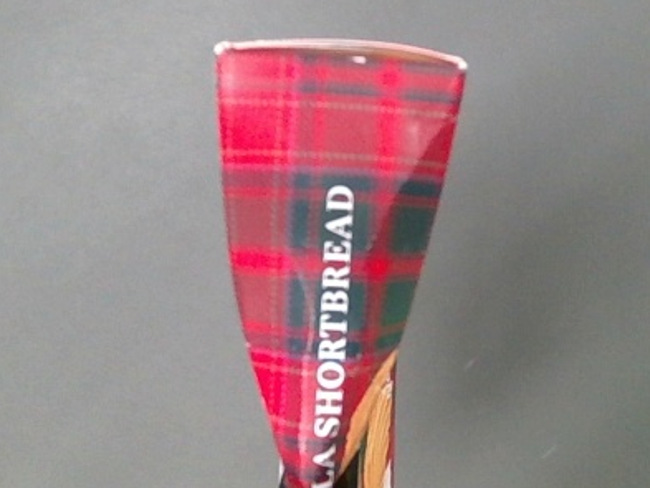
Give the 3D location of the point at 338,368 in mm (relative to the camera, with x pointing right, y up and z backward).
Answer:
(2, -22, -112)

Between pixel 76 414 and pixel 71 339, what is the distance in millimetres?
65

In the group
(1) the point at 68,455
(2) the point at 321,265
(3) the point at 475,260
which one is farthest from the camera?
(1) the point at 68,455

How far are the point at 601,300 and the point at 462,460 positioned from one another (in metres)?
0.18

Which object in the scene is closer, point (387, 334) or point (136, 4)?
point (387, 334)

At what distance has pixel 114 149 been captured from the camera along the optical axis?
491mm

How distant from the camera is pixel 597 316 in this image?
523 millimetres

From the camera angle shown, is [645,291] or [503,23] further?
[645,291]

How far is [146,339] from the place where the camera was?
0.52 meters

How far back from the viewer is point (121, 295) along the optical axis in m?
0.52

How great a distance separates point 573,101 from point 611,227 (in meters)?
0.11

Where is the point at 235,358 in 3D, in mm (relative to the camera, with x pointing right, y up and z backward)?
(-72, -94, -527)

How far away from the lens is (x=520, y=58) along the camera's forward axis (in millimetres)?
478

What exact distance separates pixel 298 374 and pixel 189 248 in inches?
16.04

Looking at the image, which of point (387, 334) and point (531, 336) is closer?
point (387, 334)

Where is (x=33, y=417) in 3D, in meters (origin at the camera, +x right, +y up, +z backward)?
(-0.239, -0.143, -0.536)

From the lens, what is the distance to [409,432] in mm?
542

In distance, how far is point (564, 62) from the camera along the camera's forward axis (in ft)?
1.57

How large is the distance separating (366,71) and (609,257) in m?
0.47

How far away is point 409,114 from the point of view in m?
0.11

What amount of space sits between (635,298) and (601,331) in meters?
0.04

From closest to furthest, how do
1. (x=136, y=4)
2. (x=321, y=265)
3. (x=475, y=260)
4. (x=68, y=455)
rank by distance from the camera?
(x=321, y=265) < (x=136, y=4) < (x=475, y=260) < (x=68, y=455)

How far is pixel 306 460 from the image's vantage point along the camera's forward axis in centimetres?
11.6
